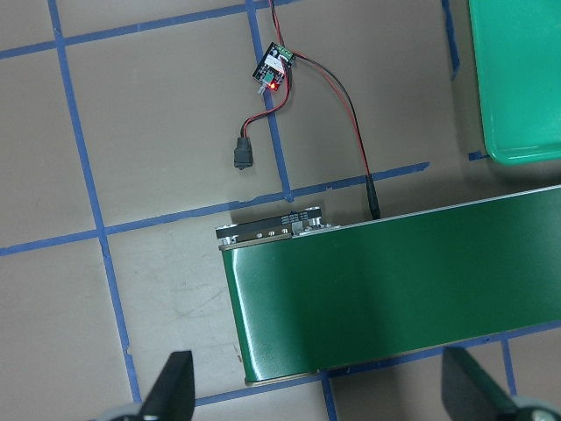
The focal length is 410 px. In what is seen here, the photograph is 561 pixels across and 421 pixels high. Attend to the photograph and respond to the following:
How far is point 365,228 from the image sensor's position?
44.5 cm

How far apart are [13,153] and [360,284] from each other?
0.45 meters

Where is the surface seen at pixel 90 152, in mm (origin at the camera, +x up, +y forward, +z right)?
(75, 506, -239)

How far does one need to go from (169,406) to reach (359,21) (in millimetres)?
510

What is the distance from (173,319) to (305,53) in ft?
1.23

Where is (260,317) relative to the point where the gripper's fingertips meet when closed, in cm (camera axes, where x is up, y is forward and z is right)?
(-5.6, 28.1, -3.6)

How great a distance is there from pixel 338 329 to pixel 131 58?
0.41 m

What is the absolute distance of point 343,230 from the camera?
1.456 feet

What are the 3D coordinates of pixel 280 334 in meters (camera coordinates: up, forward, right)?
(-0.133, 0.442, -0.003)

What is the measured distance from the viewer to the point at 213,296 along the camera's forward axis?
51.7cm

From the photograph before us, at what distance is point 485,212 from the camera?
450 mm

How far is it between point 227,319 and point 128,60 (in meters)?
0.35

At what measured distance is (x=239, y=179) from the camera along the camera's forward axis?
513 millimetres

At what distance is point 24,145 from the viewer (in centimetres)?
50.3

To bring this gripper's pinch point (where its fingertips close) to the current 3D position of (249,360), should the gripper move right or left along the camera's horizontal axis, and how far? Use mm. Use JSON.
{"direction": "left", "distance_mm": 49}

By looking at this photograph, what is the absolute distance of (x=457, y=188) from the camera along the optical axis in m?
0.52

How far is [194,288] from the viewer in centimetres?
51.5

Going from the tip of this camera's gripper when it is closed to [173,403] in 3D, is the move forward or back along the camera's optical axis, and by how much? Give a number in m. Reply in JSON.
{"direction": "back", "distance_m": 0.041}

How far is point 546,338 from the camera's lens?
53.2 cm

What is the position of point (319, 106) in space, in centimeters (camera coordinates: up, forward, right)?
(13.3, 51.3, 4.6)

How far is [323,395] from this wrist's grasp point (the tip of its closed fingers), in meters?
0.41

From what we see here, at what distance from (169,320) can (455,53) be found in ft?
1.63
